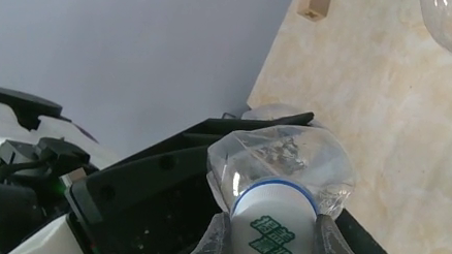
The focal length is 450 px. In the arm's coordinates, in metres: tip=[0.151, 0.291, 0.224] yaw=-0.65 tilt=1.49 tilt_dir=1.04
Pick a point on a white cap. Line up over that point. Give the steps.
White cap: pixel (271, 244)
Going straight down, the gripper lands at: (279, 221)
Gap right in the image ~ -0.001 m
Gap up in the image ~ -0.008 m
Image right, in the arm's axes = (cos(yaw), sin(yaw)) = (cos(-0.65), sin(-0.65)) = (0.796, -0.605)
Image up, in the arm's axes = (-sin(yaw), cos(yaw)) = (0.605, 0.796)
Move = gap right * image right + gap up * image up = -0.001 * (0.796, -0.605) + (-0.008) * (0.605, 0.796) = (-0.006, -0.006) m
Goal = tip + move = (0.151, 0.291) + (-0.006, -0.006) = (0.145, 0.285) m
Distance to move = sqrt((-0.006)**2 + (-0.006)**2) = 0.008 m
Lined up to begin with (within 0.02 m)? 0.008 < 0.02, so yes
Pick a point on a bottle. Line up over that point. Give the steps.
Bottle: pixel (282, 162)
Going straight down, the gripper lands at: (279, 221)
Gap right in the image ~ -0.024 m
Gap up in the image ~ 0.040 m
Image right, in the arm's axes = (cos(yaw), sin(yaw)) = (cos(-0.65), sin(-0.65)) = (0.796, -0.605)
Image up, in the arm's axes = (-sin(yaw), cos(yaw)) = (0.605, 0.796)
Move = gap right * image right + gap up * image up = -0.024 * (0.796, -0.605) + 0.040 * (0.605, 0.796) = (0.005, 0.046) m
Goal = tip + move = (0.151, 0.291) + (0.005, 0.046) = (0.156, 0.337) m
Distance to move = sqrt(0.005**2 + 0.046**2) = 0.046 m
Lined up to begin with (within 0.02 m)? 0.046 >= 0.02, so no
